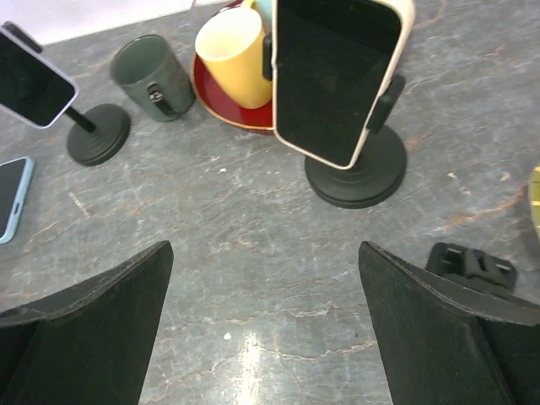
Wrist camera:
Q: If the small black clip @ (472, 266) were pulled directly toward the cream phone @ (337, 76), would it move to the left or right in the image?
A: left
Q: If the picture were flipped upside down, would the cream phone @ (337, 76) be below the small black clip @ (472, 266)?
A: yes
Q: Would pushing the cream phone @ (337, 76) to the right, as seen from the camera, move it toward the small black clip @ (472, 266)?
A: yes
